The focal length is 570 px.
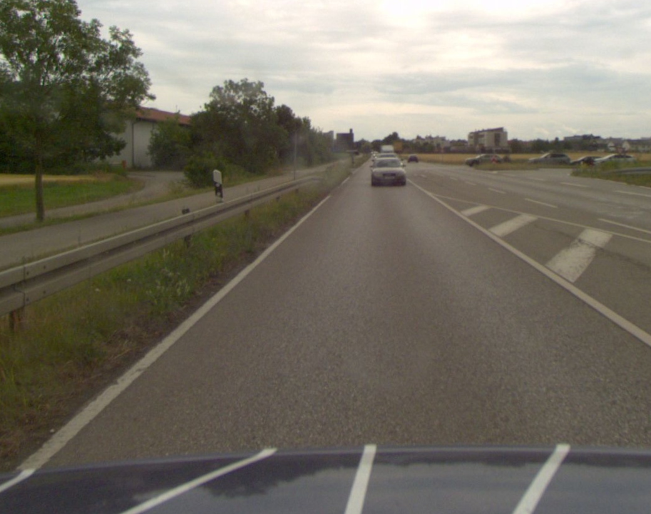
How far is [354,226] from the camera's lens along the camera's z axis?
1339 centimetres

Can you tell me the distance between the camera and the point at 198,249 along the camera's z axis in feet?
29.3

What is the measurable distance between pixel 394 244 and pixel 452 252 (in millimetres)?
1290

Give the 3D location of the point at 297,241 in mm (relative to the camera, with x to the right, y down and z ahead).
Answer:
(-496, -344, 11359)

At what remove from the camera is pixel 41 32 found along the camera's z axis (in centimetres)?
1627

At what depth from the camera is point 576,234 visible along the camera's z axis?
36.0 ft

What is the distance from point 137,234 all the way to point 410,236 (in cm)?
653

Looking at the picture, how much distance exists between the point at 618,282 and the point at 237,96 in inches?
1836

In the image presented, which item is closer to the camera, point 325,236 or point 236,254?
point 236,254

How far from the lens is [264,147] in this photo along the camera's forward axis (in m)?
48.4

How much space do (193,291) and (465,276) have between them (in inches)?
142

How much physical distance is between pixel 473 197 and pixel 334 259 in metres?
12.5

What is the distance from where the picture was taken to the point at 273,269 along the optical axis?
8.79 meters

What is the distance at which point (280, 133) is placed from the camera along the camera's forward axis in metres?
49.8

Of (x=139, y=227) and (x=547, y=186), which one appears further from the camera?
(x=547, y=186)

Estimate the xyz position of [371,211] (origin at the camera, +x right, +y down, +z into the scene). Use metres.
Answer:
(1.41, -1.35, 16.59)

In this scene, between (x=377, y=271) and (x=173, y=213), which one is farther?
(x=173, y=213)

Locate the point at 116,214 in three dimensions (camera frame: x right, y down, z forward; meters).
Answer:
(-6.68, -1.46, 19.07)

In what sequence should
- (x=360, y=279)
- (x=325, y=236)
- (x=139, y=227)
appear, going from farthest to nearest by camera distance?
(x=139, y=227) > (x=325, y=236) > (x=360, y=279)

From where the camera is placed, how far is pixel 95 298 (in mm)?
6472

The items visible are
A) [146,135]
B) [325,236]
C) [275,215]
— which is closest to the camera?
[325,236]

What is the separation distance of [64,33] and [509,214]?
12626 millimetres

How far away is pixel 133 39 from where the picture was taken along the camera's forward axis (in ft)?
55.2
